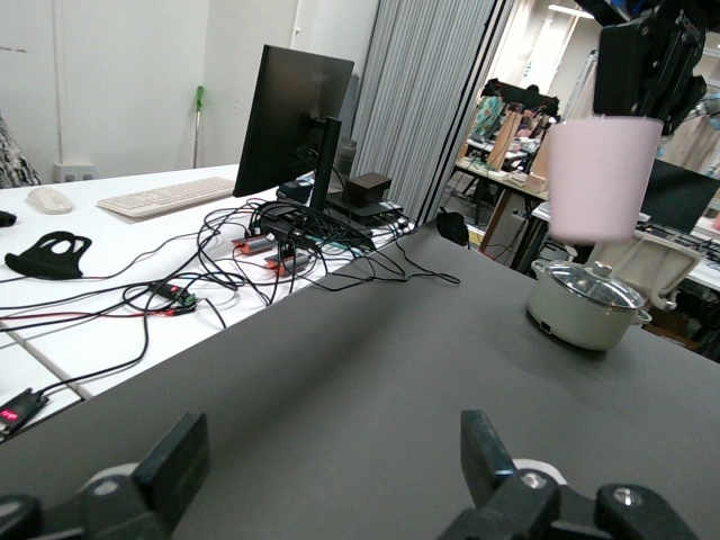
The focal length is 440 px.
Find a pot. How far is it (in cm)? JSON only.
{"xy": [587, 306], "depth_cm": 100.0}
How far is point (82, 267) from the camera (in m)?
0.82
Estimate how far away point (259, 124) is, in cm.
88.5
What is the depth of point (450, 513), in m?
0.57
